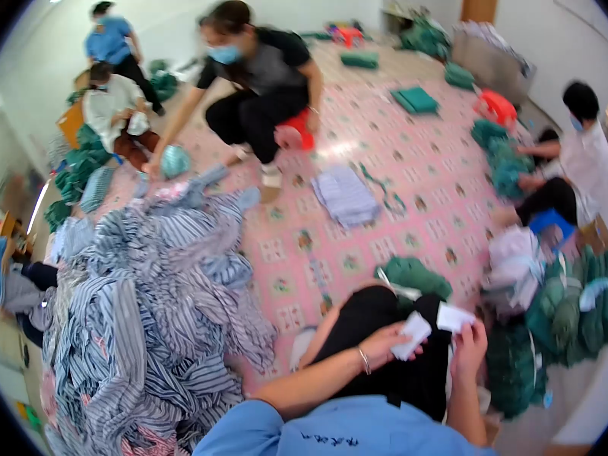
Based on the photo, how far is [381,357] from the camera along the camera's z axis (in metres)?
0.398

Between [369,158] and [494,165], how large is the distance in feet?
2.746

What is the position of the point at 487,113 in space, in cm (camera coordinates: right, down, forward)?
(169.8, -106.6, 147.3)

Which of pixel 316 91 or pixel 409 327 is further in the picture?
pixel 316 91

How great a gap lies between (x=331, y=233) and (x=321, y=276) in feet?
0.666

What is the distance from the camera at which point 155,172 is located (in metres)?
0.920

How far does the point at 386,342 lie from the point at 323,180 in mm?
878

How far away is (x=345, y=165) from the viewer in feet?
3.936

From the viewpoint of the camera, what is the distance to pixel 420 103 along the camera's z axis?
143.4 centimetres

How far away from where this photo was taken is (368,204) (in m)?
1.045

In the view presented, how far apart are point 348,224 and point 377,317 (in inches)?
22.34

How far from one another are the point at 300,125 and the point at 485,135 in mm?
1277

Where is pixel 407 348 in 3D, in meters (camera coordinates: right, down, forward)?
(0.201, 0.240, 0.383)

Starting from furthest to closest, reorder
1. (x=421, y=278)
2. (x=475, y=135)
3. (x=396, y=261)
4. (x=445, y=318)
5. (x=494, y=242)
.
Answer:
(x=475, y=135) > (x=494, y=242) > (x=396, y=261) > (x=421, y=278) > (x=445, y=318)

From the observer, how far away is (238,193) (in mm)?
1164

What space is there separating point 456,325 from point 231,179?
1.214 metres

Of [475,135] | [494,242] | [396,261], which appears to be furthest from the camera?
[475,135]

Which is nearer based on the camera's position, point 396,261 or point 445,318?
point 445,318

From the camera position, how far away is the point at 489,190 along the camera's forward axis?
104.6cm

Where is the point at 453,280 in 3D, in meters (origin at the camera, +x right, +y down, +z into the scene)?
(0.640, 0.233, 0.839)

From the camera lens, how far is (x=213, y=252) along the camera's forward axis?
83.6cm

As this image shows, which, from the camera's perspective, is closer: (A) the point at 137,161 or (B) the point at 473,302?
(B) the point at 473,302

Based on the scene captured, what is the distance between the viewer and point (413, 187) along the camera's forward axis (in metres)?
1.094
